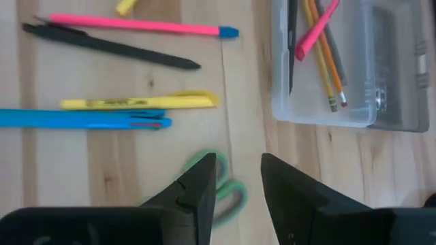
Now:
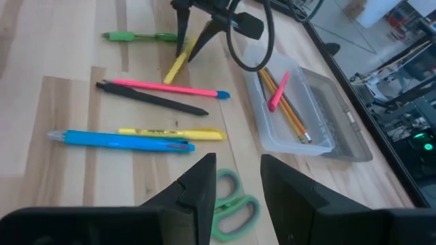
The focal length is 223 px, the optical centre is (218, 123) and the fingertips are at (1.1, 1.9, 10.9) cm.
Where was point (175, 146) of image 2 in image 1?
[143, 124]
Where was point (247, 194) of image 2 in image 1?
[235, 179]
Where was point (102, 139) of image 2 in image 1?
[40, 119]
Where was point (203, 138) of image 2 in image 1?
[187, 106]
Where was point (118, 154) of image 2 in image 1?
[66, 135]
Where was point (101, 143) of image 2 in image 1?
[39, 125]
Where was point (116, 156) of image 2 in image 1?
[64, 138]
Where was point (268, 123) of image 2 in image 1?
[285, 85]
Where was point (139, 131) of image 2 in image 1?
[91, 104]
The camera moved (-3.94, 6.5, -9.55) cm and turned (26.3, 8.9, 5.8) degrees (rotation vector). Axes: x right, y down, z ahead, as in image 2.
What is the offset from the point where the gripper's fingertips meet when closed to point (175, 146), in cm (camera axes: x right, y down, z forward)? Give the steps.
Same point in image 1: (143, 124)
Lens distortion: small
Corrected for the turn = (143, 124) rotated by (-26.3, -8.9, -5.8) degrees = (95, 251)
Parallax in y = 251 − 146 = 105 px
Pixels from centre = 251 − 123 = 128 px
Depth = (focal length × move down − pixels from centre × move ahead) ÷ parallax = (223 × 6.5 − 128 × (-9.55)) ÷ 105 = (1449.5 − (-1222.4)) ÷ 105 = 2671.9 ÷ 105 = 25.4 cm
Right of the camera = (x − centre x) × depth ÷ focal length = (175 − 218) × 25.4 ÷ 223 = -4.9 cm
Down from the camera = (y − centre y) × depth ÷ focal length = (146 − 123) × 25.4 ÷ 223 = 2.6 cm
Offset = (right, down, depth) − fingertips = (-4.9, 2.6, 25.4) − (1.1, 1.9, 10.9) = (-6.0, 0.7, 14.5) cm
Is that point where the fingertips would close? no
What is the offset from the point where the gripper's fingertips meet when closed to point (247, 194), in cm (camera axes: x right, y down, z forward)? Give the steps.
Same point in image 1: (235, 179)
Lens distortion: small
Corrected for the turn = (235, 179) rotated by (-26.3, -8.9, -5.8) degrees = (213, 312)
Parallax in y = 312 − 194 = 118 px
Pixels from centre = 312 − 123 = 189 px
Depth = (focal length × move down − pixels from centre × move ahead) ÷ parallax = (223 × 6.5 − 189 × (-9.55)) ÷ 118 = (1449.5 − (-1804.95)) ÷ 118 = 3254.45 ÷ 118 = 27.6 cm
Right of the camera = (x − centre x) × depth ÷ focal length = (247 − 218) × 27.6 ÷ 223 = 3.6 cm
Down from the camera = (y − centre y) × depth ÷ focal length = (194 − 123) × 27.6 ÷ 223 = 8.8 cm
Offset = (right, down, depth) − fingertips = (3.6, 8.8, 27.6) − (1.1, 1.9, 10.9) = (2.5, 6.9, 16.7) cm
Is that point where the fingertips would close? no
